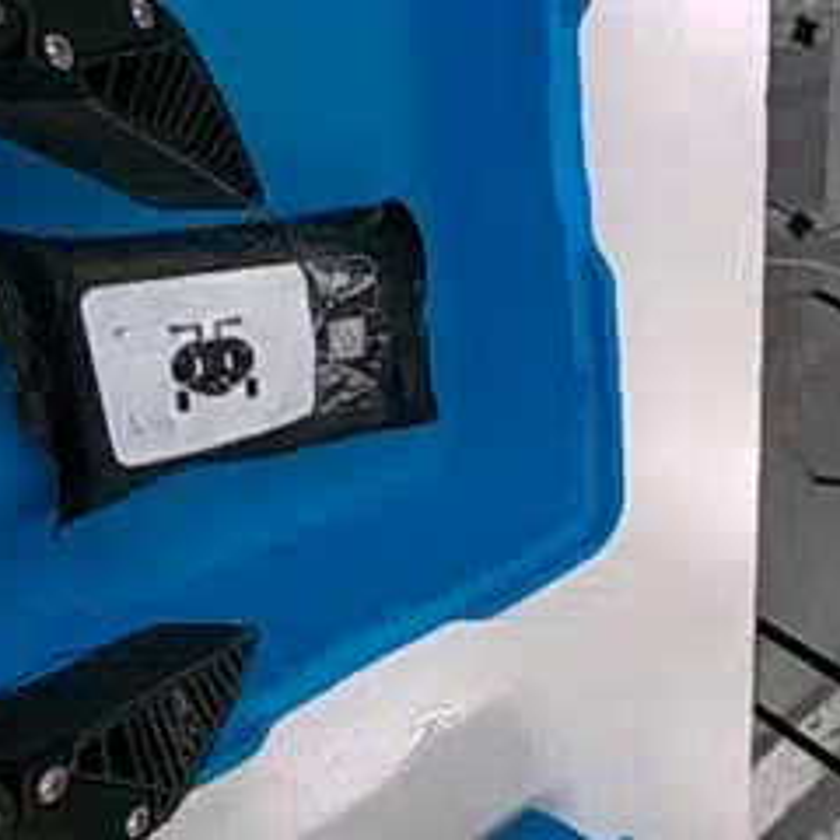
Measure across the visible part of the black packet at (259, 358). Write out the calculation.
True span ~ 13.0 cm
Edge pixels: (11, 376), (423, 347)
Span in the image = sqrt((423 - 11)**2 + (376 - 347)**2) = 413 px
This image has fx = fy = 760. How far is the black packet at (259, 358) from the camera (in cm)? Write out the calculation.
Distance = focal length * true span / span in the image = 760 * 13.0 / 413 = 23.9 cm
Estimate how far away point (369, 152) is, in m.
0.283
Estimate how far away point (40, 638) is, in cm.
25.0
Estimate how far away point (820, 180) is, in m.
1.726
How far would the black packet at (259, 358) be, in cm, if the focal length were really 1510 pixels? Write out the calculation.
Distance = focal length * true span / span in the image = 1510 * 13.0 / 413 = 47.5 cm
